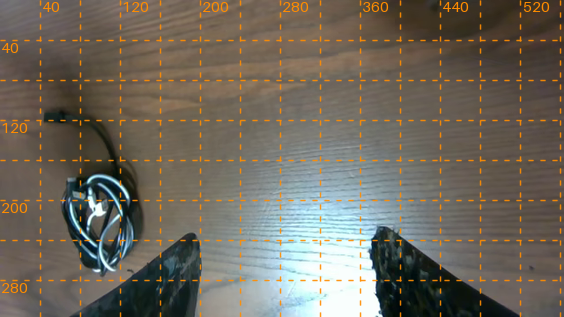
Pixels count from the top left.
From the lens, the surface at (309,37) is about 236 millimeters away.
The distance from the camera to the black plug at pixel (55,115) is 341 millimeters.
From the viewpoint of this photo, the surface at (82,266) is 374 millimeters away.
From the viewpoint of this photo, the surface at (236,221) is 285 millimeters away.
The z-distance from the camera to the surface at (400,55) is 216 millimeters.
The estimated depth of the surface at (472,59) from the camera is 201 millimeters.
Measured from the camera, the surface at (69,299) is 394 millimeters away.
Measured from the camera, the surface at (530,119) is 195 millimeters away.
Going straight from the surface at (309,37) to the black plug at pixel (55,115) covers 317 millimeters.
